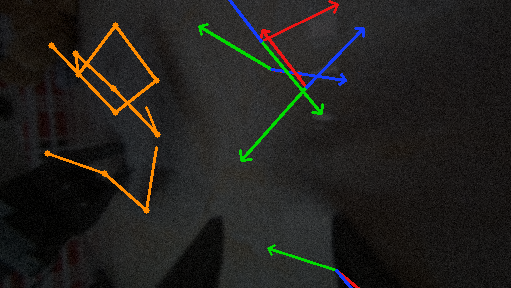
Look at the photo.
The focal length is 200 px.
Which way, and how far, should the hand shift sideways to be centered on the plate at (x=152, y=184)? Left by 4.3 inches.
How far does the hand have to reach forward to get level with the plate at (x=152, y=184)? 3.0 inches.
